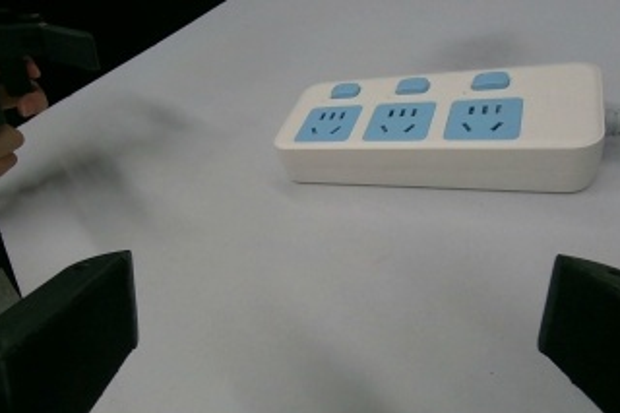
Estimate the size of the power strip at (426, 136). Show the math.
Actual span ≈ 15.8 cm
Edge pixels: (276, 146), (602, 125)
Span in pixels = √((602 - 276)² + (146 - 125)²) = 327 px
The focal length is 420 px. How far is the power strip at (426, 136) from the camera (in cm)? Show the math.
Depth = focal length × actual span / span in pixels = 420 × 15.8 / 327 = 20.3 cm
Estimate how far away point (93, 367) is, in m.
0.075
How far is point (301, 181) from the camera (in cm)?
26.0
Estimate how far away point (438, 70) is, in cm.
29.0
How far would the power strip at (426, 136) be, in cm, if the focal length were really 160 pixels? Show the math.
Depth = focal length × actual span / span in pixels = 160 × 15.8 / 327 = 7.7 cm
